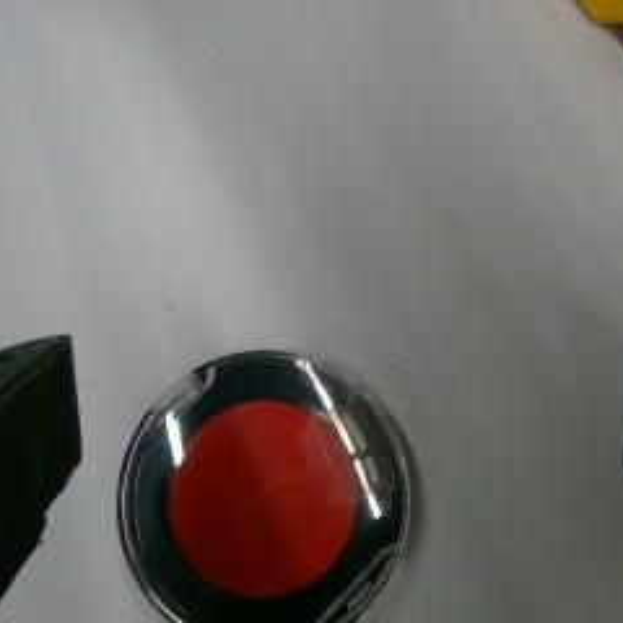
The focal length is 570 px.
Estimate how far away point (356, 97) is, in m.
0.161
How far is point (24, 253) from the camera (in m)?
0.146
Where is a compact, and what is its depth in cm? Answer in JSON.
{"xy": [266, 489], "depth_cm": 11.9}
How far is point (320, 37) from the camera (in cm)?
16.9
